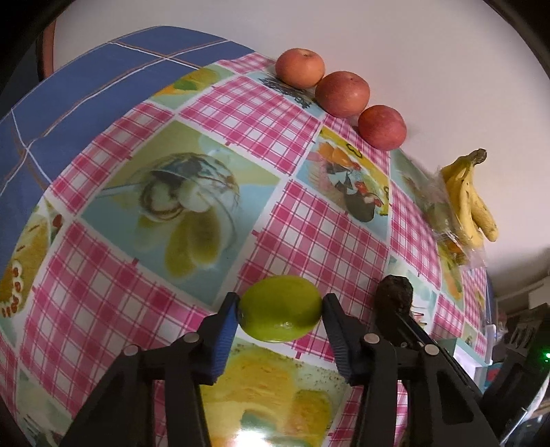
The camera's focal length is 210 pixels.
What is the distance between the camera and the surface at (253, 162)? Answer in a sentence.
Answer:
The camera is 16.4 centimeters from the surface at (253, 162).
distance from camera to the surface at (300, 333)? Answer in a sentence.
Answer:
I'd estimate 10.6 centimeters.
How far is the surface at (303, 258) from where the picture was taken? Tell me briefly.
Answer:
Somewhere near 15.4 centimeters.
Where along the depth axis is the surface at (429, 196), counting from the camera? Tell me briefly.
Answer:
Approximately 26.4 centimeters.
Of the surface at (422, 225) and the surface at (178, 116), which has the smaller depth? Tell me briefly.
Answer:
the surface at (178, 116)
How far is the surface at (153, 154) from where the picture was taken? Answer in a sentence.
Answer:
It's roughly 13.1 centimeters from the lens.
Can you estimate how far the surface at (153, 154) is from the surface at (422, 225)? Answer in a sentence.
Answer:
That's roughly 33.3 centimeters.
